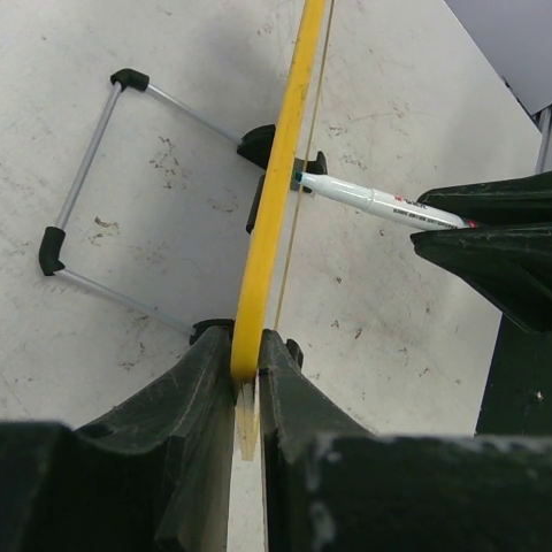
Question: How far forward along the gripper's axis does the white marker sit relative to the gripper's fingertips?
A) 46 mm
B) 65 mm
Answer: B

